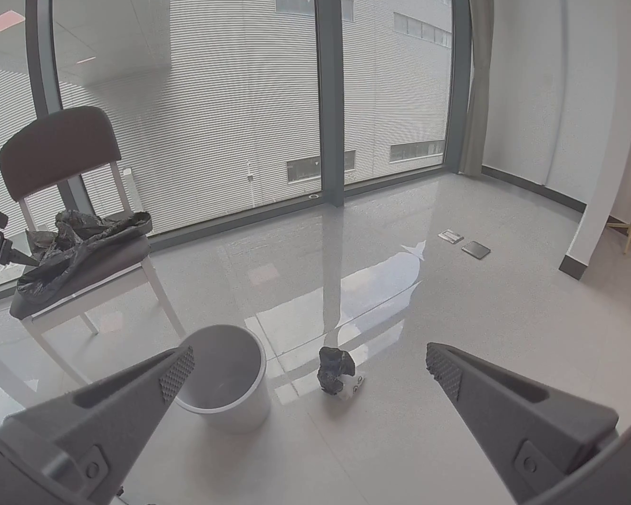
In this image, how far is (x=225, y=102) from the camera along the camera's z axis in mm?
1115

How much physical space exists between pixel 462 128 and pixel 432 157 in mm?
413

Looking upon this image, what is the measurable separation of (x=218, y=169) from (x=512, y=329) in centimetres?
157.4

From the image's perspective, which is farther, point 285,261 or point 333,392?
point 285,261

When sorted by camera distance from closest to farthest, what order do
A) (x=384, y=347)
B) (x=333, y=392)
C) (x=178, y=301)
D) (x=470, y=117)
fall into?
(x=333, y=392)
(x=384, y=347)
(x=178, y=301)
(x=470, y=117)

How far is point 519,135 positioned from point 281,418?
2717 millimetres

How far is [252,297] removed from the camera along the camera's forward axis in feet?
3.220

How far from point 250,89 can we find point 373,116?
90.0 centimetres

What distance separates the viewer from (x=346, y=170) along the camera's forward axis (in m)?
1.710

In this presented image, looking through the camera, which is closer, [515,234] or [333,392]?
[333,392]

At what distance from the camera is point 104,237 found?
467 mm

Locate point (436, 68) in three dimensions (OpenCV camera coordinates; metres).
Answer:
(1.077, -1.563, 1.659)

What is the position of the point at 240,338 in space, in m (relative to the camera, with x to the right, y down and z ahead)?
(-0.182, 0.213, 0.581)

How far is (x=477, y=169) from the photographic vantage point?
203.3 centimetres

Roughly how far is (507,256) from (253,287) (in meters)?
1.283

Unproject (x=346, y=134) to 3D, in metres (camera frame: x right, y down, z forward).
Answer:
(0.220, -0.800, 1.560)

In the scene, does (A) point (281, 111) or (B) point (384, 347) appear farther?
(A) point (281, 111)

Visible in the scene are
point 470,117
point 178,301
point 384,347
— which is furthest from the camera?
point 470,117

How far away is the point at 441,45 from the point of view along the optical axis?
1562mm

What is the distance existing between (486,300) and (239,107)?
1.515 metres

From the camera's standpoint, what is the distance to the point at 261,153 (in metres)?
1.359

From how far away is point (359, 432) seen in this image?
0.567m

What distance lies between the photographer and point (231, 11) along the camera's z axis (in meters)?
0.868
